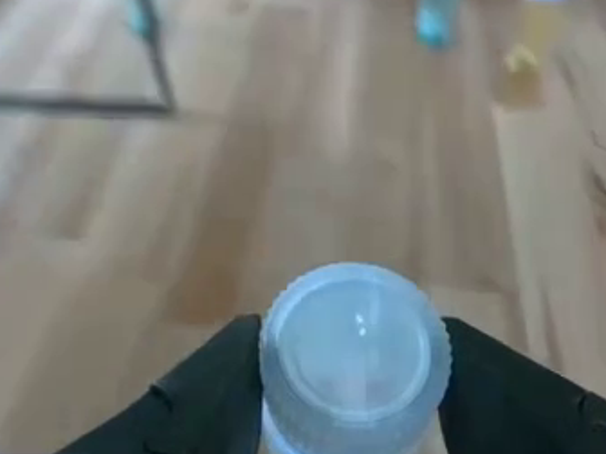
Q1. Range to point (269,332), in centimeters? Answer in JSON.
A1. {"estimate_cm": 9.6}

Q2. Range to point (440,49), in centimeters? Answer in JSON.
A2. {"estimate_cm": 41.1}

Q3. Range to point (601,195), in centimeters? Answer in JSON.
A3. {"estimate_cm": 31.5}

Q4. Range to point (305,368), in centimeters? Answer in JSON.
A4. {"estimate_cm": 9.2}

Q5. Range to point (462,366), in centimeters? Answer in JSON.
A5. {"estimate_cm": 8.8}

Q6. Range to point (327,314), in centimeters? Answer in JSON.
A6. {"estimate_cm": 9.7}

